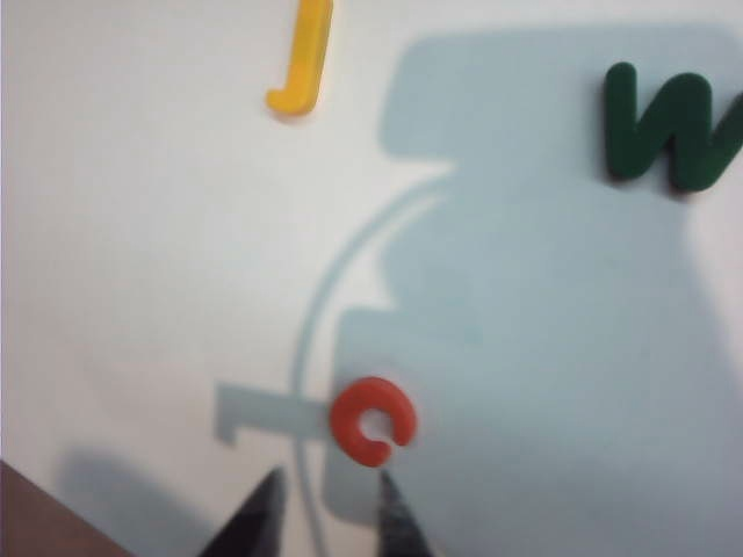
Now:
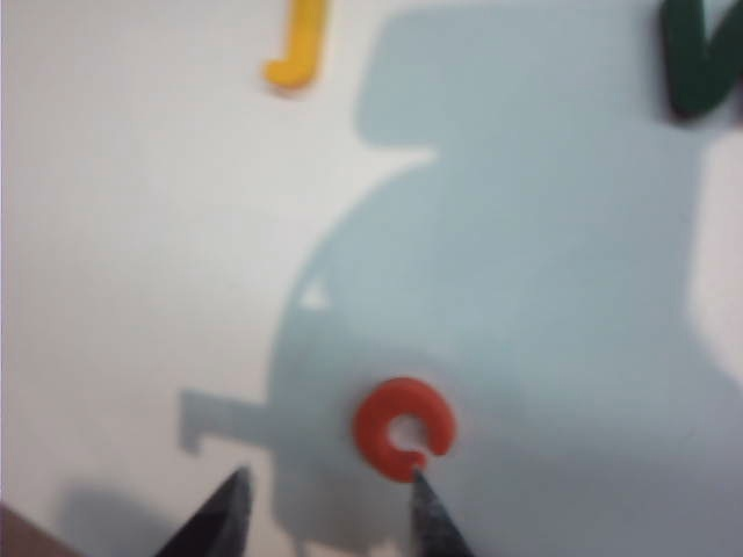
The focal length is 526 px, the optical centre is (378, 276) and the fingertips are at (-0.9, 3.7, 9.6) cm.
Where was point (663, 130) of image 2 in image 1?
[599, 189]
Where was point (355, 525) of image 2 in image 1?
[327, 499]
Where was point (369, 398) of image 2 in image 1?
[345, 392]
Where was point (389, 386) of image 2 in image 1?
[363, 384]
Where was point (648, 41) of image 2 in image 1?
[592, 111]
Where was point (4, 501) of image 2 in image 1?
[4, 460]
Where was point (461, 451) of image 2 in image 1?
[419, 444]
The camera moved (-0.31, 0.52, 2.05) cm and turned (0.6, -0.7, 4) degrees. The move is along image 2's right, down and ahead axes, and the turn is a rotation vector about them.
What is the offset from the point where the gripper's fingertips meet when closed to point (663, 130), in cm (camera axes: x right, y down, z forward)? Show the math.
In image 1: (599, 189)
Lens distortion: small
Without the rotation = (599, 189) rotated by (-0.6, 0.7, -4) degrees = (600, 179)
Disparity in x = 600 - 663 = -63 px
Pixels from centre = 600 - 378 = 222 px
Depth = (focal length * move right - pixels from centre * move ahead) / disparity = (526 * (-0.31) - 222 * 2.05) / (-63) = (-163.06 - 455.1) / (-63) = -618.16 / (-63) = 9.8 cm
Right of the camera = (x - centre x) * depth / focal length = (663 - 378) * 9.8 / 526 = 5.3 cm
Down from the camera = (y - centre y) * depth / focal length = (130 - 276) * 9.8 / 526 = -2.7 cm
From the fingertips = (right, down, depth) - fingertips = (5.3, -2.7, 9.8) - (-0.9, 3.7, 9.6) = (6.2, -6.4, 0.2) cm
Between the fingers? no
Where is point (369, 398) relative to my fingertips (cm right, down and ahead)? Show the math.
In image 1: (345, 392)
Lens distortion: small
Without the rotation = (345, 392) rotated by (-0.6, 0.7, -4) degrees = (360, 400)
Disparity in x = 360 - 369 = -9 px, too small to triangulate
Depth by eye ≈ 12.8 cm
Right of the camera = (x - centre x) * depth / focal length = (369 - 378) * 12.8 / 526 = -0.2 cm
Down from the camera = (y - centre y) * depth / focal length = (398 - 276) * 12.8 / 526 = 3.0 cm
From the fingertips = (right, down, depth) - fingertips = (-0.2, 3.0, 12.8) - (-0.9, 3.7, 9.6) = (0.7, -0.7, 3.2) cm
Between the fingers? no
